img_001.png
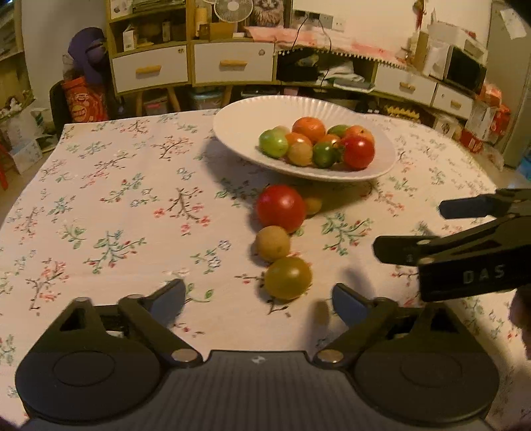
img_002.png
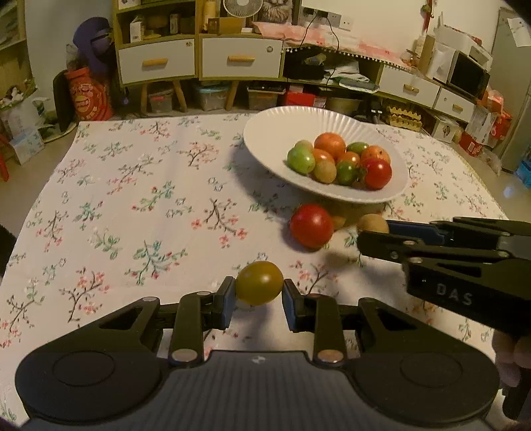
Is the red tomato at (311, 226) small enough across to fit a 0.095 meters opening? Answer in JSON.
{"answer": true}
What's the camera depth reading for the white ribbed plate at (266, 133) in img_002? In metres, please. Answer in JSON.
{"answer_m": 0.296}
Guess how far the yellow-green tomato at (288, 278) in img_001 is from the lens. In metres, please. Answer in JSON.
{"answer_m": 0.147}
